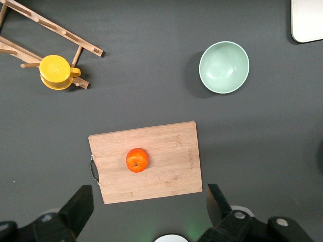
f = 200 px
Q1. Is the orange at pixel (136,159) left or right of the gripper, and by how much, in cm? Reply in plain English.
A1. Relative to the jaws, the side-to-side position of the orange at pixel (136,159) is 6.4 cm left.

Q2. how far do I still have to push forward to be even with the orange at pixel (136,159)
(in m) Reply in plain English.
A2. To be level with the orange at pixel (136,159), the gripper must still advance 0.386 m.

